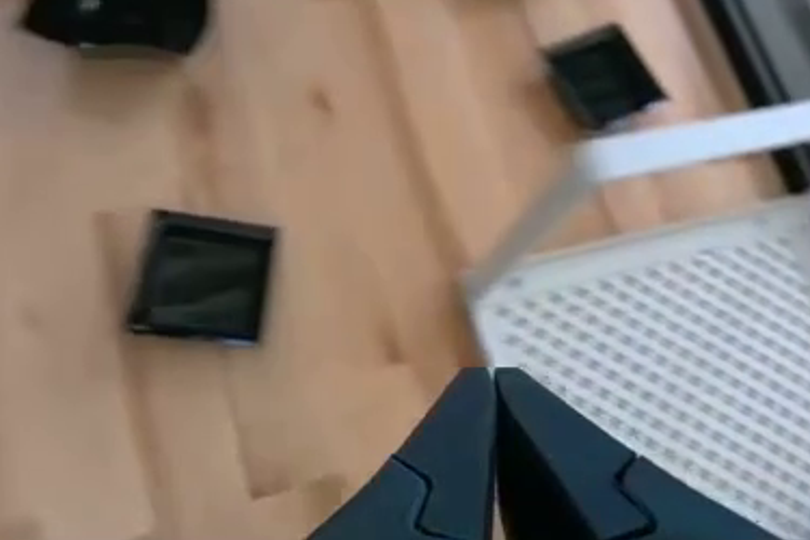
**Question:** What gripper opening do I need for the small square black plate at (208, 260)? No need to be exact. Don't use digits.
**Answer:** six centimetres

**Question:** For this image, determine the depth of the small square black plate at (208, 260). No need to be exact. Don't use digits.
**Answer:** thirty-four centimetres

